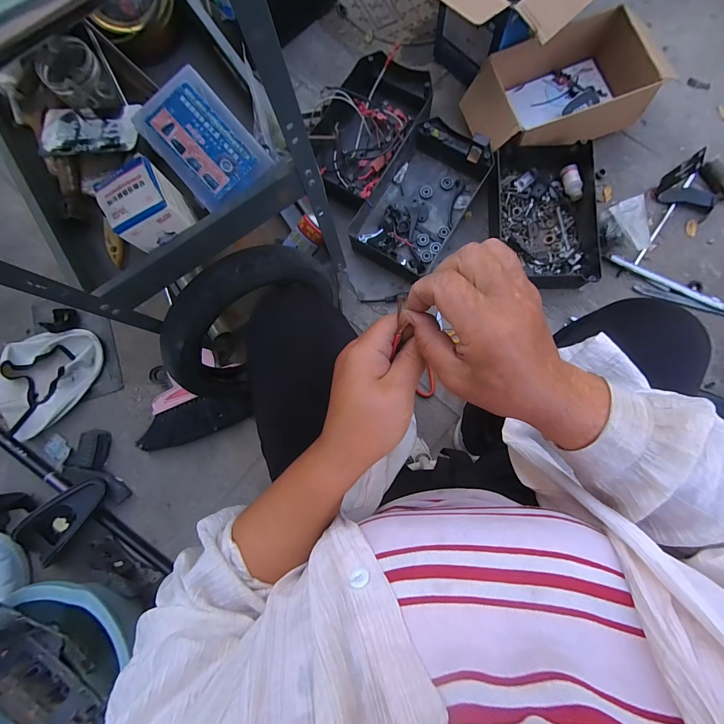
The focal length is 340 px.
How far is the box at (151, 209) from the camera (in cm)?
43.1
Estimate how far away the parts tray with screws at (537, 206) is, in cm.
81.0
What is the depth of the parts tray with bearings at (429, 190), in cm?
83.6
